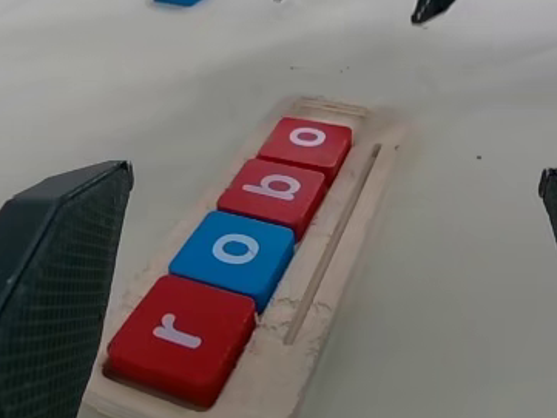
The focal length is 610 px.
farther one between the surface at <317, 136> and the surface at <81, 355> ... The surface at <317, 136>.
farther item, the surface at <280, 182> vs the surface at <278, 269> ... The surface at <280, 182>.
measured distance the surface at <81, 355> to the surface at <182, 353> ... 6.5 centimetres.
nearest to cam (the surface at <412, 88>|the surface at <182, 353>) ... The surface at <182, 353>.
